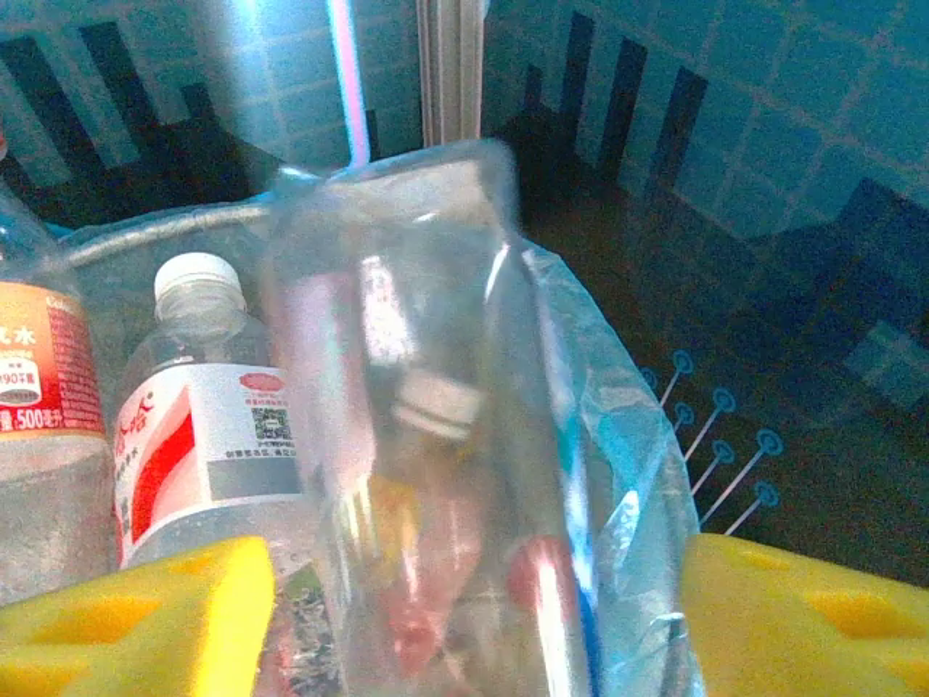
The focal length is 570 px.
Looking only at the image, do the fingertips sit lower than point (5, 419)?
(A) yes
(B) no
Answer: (A)
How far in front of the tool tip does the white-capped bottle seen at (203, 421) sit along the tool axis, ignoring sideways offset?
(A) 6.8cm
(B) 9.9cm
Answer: (A)
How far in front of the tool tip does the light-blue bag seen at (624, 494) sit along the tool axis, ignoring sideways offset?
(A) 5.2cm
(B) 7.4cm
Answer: (A)
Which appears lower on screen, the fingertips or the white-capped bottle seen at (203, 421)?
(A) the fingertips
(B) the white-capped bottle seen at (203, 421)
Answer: (A)
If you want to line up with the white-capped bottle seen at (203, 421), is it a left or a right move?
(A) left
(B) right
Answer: (A)
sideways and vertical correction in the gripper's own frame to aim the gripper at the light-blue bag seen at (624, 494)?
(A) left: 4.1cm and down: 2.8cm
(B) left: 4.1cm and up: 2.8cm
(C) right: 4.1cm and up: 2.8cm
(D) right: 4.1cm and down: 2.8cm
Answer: (D)
